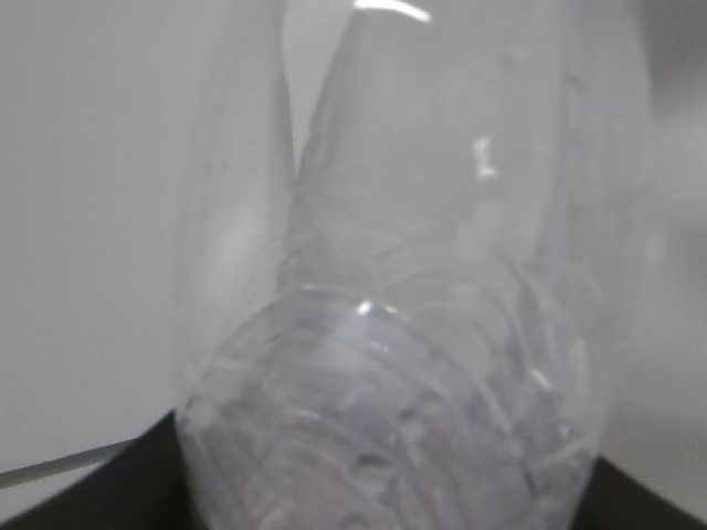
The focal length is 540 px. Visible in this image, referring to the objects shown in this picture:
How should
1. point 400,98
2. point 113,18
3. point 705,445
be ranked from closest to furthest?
1. point 705,445
2. point 400,98
3. point 113,18

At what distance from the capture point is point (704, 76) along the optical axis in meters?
0.17

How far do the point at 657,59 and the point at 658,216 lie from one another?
5.3cm

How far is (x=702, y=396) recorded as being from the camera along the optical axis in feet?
0.59

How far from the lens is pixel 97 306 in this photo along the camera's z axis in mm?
319

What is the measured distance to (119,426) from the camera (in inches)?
12.57

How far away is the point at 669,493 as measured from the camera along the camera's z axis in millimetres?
190

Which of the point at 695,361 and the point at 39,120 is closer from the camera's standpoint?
the point at 695,361

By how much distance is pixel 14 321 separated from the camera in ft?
0.97

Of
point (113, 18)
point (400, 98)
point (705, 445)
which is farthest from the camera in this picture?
point (113, 18)

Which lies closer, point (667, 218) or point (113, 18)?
point (667, 218)

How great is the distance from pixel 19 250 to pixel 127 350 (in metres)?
0.08

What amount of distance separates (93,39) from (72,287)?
15.0cm

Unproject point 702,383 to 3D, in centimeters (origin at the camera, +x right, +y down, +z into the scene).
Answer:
(11.4, 4.5, 17.9)

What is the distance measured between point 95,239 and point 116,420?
0.11 metres

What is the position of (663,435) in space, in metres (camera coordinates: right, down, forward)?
(0.108, 0.066, 0.191)

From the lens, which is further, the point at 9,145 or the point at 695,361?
the point at 9,145

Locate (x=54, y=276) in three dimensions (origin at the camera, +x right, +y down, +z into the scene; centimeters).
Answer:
(-16.8, 1.7, 30.9)

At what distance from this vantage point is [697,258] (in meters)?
0.18

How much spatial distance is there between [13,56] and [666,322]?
0.35 m

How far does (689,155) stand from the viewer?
0.581 feet

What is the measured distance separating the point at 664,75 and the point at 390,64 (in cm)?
13.9

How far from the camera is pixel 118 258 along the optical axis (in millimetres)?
328
